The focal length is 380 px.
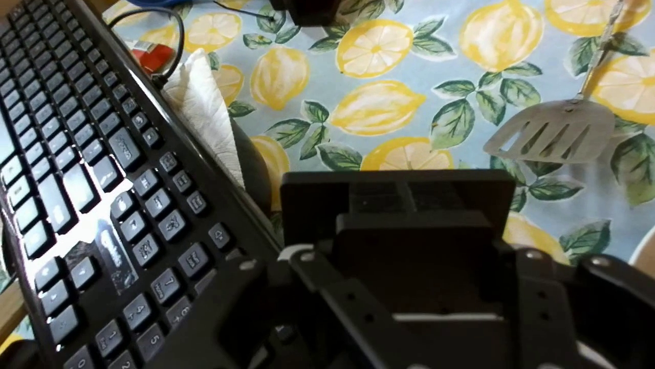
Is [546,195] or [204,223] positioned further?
[546,195]

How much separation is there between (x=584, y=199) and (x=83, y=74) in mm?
402

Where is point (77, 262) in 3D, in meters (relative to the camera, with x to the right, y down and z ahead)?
(-0.153, 0.045, 0.227)

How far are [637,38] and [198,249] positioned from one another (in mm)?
374

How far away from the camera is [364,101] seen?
357mm

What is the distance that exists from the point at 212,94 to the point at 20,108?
0.18 m

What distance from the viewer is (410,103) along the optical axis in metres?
0.34

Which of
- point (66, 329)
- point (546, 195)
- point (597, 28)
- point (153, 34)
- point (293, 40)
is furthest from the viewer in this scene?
point (153, 34)

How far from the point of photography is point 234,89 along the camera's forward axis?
1.359 ft

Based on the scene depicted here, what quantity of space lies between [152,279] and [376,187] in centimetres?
13.5

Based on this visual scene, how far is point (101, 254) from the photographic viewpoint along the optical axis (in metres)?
0.22

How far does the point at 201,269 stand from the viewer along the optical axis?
7.71 inches

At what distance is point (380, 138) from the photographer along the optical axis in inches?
13.14

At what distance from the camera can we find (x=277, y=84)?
15.73 inches

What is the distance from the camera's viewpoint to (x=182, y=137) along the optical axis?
0.809 feet

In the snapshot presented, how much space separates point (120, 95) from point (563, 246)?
337 millimetres

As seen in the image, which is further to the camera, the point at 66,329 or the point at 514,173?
the point at 514,173

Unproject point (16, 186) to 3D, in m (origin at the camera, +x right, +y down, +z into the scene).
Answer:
(-0.229, -0.001, 0.274)

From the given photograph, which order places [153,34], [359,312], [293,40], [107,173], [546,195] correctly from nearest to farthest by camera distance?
[359,312] → [107,173] → [546,195] → [293,40] → [153,34]

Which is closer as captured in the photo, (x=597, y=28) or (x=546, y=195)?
(x=546, y=195)

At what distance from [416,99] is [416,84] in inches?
0.67

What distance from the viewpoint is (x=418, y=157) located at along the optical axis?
31.5 centimetres

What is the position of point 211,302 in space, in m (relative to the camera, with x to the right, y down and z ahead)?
(-0.032, 0.030, 0.099)
